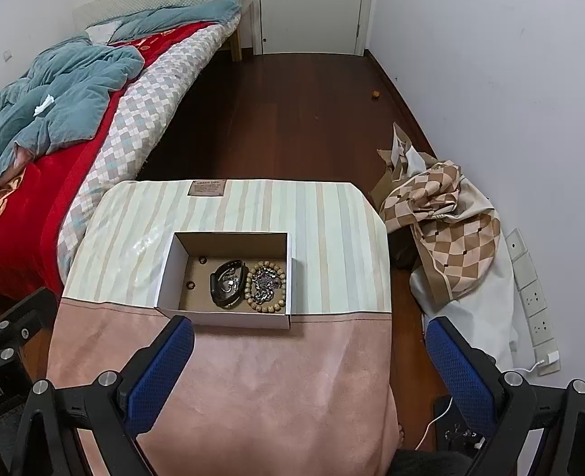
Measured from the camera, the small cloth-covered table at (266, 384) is 343mm away.
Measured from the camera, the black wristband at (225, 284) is 421mm away.
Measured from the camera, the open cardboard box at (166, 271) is 367mm away.
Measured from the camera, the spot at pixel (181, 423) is 306mm away.
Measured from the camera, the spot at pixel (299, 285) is 424mm away.
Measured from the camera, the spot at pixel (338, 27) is 1788mm away.
